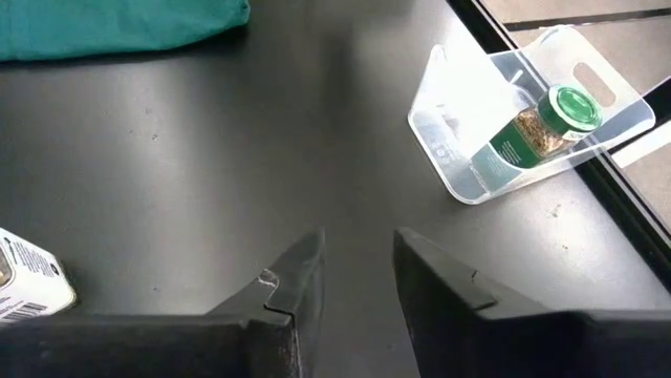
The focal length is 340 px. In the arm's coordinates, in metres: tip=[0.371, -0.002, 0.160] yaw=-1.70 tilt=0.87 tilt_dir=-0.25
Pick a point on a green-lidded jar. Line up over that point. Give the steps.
Green-lidded jar: at (548, 126)
Going straight down, the gripper lands at: (315, 320)
Gap right in the picture ≈ 0.166 m
Gap up in the picture ≈ 0.130 m
Picture right, in the arm's axes = (cos(yaw), sin(yaw)) = (cos(-1.70), sin(-1.70)) = (-0.129, -0.992)
Picture up, in the arm's axes = (-sin(yaw), cos(yaw)) = (0.992, -0.129)
Move = gap right × picture right + gap up × picture up = 0.166 × (-0.129, -0.992) + 0.130 × (0.992, -0.129) = (0.108, -0.181) m
Goal = tip + move = (0.371, -0.002) + (0.108, -0.181) = (0.479, -0.183) m
Distance to move = √(0.108² + (-0.181)²) = 0.211 m
Lined up already (within 0.02 m)? 0.211 ≥ 0.02, so no
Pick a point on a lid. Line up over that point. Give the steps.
Lid: at (569, 109)
Going straight down, the gripper lands at: (315, 320)
Gap right in the picture ≈ 0.175 m
Gap up in the picture ≈ 0.137 m
Picture right, in the arm's axes = (cos(yaw), sin(yaw)) = (cos(-1.70), sin(-1.70)) = (-0.129, -0.992)
Picture up, in the arm's axes = (-sin(yaw), cos(yaw)) = (0.992, -0.129)
Move = gap right × picture right + gap up × picture up = 0.175 × (-0.129, -0.992) + 0.137 × (0.992, -0.129) = (0.113, -0.191) m
Goal = tip + move = (0.371, -0.002) + (0.113, -0.191) = (0.484, -0.193) m
Distance to move = √(0.113² + (-0.191)²) = 0.222 m
Lined up already (within 0.02 m)? 0.222 ≥ 0.02, so no
